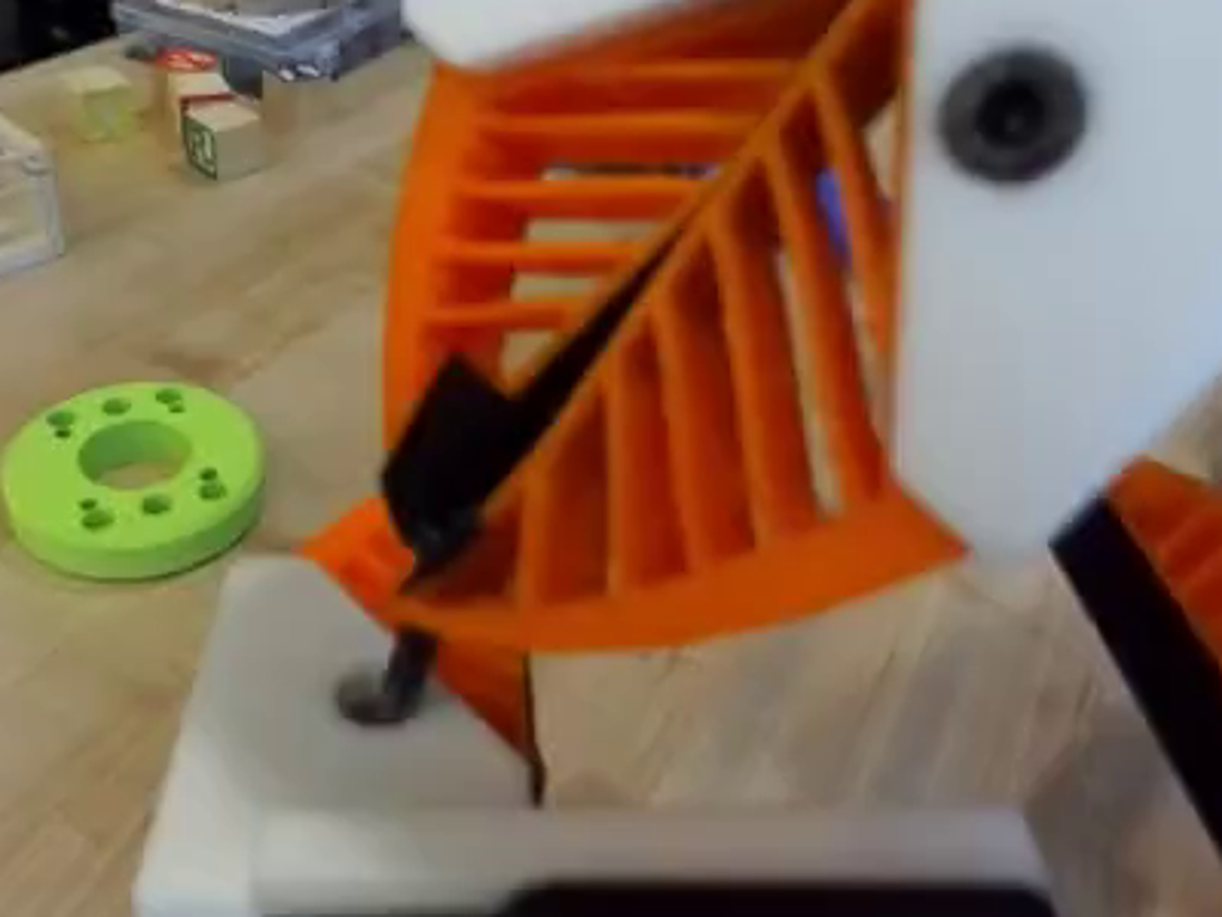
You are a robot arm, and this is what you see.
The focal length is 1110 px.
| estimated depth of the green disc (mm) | 407 |
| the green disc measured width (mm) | 85 |
